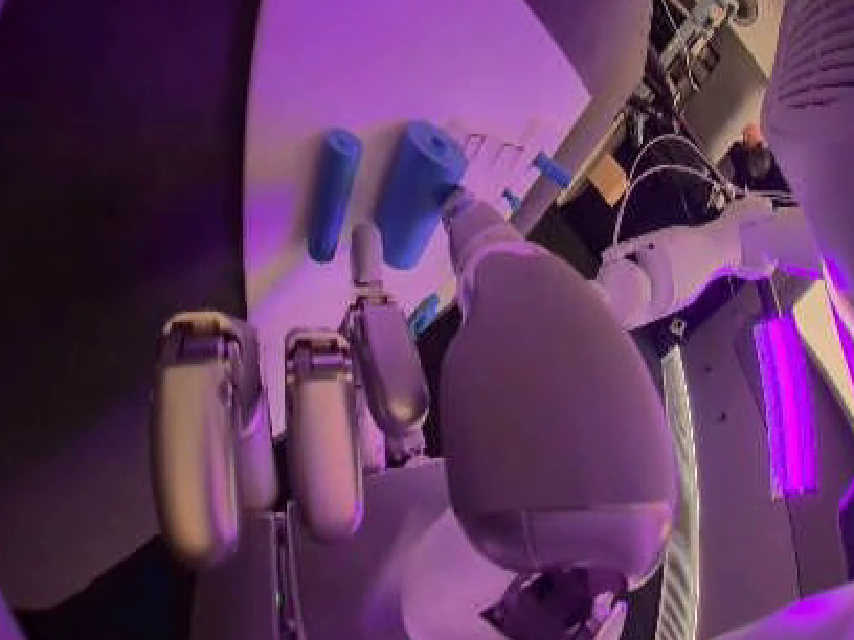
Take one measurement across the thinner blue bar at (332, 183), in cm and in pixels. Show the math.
True span ≈ 4.7 cm
Edges: (315, 259), (345, 131)
Span in the image = √((345 − 315)² + (259 − 131)²) = 131 px
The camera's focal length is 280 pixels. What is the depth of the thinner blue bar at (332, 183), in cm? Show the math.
Depth = focal length × true span ÷ span in the image = 280 × 4.7 ÷ 131 = 10.0 cm
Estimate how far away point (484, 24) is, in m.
0.11
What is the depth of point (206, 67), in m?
0.05
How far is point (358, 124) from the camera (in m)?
0.10
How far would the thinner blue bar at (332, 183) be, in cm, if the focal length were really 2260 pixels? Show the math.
Depth = focal length × true span ÷ span in the image = 2260 × 4.7 ÷ 131 = 81.1 cm
